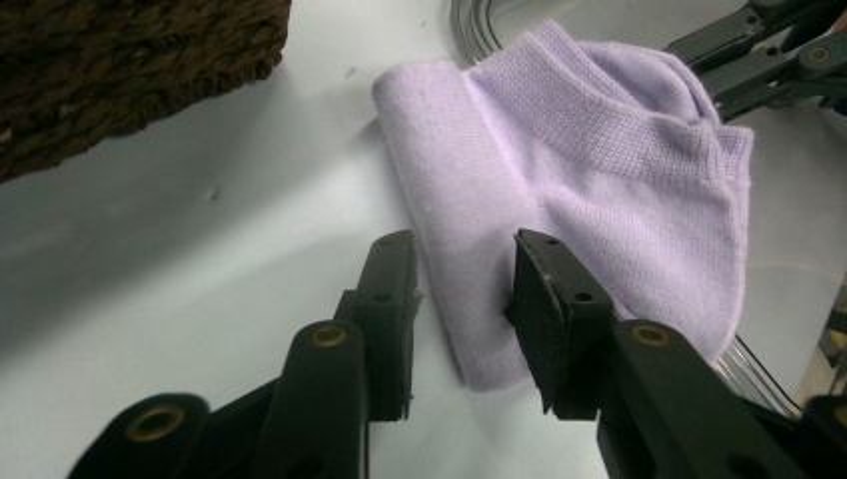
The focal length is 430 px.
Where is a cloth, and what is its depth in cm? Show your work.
Location: (566, 142)
Edges: (425, 252), (748, 156)
Apparent span = sqrt((748 - 425)**2 + (252 - 156)**2) = 337 px
True span ~ 7.5 cm
Depth = focal length * true span / apparent span = 430 * 7.5 / 337 = 9.6 cm
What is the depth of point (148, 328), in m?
0.089
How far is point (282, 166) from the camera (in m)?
0.111
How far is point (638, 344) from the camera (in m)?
0.062
